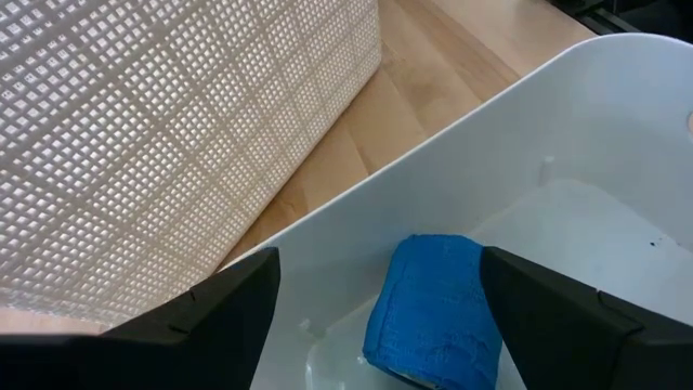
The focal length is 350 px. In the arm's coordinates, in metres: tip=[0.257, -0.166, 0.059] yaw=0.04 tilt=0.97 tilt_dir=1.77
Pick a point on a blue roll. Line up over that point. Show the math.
Blue roll: at (434, 309)
Spot straight below the gripper: (395, 294)
Gap right in the image ≈ 0.014 m
Gap up in the image ≈ -0.007 m
Image right, in the arm's axes = (cos(yaw), sin(yaw)) = (cos(0.04), sin(0.04)) = (0.999, 0.040)
Image up, in the arm's axes = (-sin(yaw), cos(yaw)) = (-0.040, 0.999)
Move = gap right × image right + gap up × image up = 0.014 × (0.999, 0.040) + (-0.007) × (-0.040, 0.999) = (0.014, -0.006) m
Goal = tip + move = (0.257, -0.166) + (0.014, -0.006) = (0.271, -0.172) m
Length of the move = √(0.014² + (-0.006)²) = 0.015 m
Lined up before the move (within 0.02 m)? 0.015 < 0.02, so yes
